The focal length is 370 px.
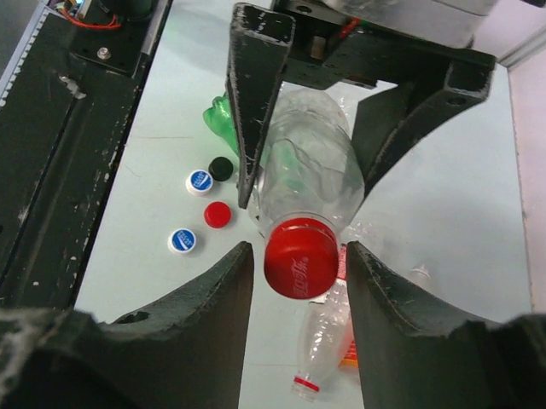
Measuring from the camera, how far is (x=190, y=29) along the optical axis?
0.521m

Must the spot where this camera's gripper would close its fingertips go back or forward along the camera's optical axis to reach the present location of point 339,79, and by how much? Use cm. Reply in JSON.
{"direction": "forward", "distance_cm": 4.5}

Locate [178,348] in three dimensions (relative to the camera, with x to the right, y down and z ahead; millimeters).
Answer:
(-15, 24, 62)

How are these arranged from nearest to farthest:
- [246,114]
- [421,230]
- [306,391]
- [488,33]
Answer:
[246,114] < [306,391] < [421,230] < [488,33]

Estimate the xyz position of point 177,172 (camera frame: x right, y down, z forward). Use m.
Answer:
(-0.116, -0.039, 0.458)

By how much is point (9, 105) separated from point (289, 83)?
0.345 metres

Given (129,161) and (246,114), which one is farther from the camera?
(129,161)

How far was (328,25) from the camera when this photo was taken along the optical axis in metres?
0.159

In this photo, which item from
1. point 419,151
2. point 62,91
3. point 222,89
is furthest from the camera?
point 419,151

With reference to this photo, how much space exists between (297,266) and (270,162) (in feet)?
0.215

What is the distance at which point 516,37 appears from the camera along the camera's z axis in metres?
0.767

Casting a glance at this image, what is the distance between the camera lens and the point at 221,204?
1.500 ft

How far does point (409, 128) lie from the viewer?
17.0 cm

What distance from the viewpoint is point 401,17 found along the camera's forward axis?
0.300 feet

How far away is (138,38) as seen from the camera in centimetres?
48.2

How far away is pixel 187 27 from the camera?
20.45 inches

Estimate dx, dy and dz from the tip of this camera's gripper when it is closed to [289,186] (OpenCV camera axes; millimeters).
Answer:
(-3, -26, 19)

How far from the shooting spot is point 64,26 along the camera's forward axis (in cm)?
45.4

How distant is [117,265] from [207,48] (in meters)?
0.317

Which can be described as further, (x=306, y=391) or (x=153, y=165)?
(x=153, y=165)

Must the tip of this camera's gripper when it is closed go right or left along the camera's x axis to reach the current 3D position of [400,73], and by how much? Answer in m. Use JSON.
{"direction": "right", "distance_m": 0.048}

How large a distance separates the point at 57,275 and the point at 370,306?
385 millimetres

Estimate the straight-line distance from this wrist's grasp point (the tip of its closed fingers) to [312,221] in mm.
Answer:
12

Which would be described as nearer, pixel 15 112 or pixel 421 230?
pixel 15 112

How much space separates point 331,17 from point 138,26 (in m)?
0.433

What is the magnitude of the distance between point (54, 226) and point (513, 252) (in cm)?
72.1

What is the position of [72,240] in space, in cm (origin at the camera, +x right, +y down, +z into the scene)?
(-20.8, 3.8, 39.7)
